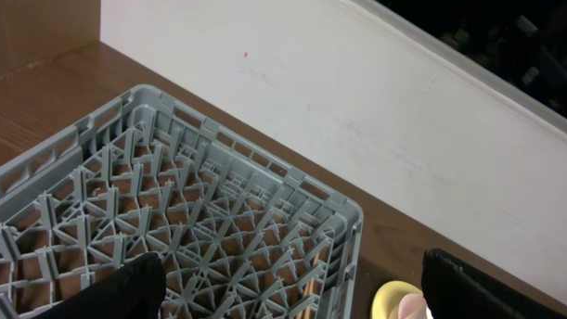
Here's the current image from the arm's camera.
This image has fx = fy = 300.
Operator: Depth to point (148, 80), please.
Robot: 0.730 m
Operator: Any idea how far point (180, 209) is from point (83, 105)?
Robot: 0.309 m
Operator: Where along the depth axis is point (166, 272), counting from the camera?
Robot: 0.452 m
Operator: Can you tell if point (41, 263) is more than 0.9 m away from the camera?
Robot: no
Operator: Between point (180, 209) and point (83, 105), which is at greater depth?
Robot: point (83, 105)
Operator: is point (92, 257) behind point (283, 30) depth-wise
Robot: no
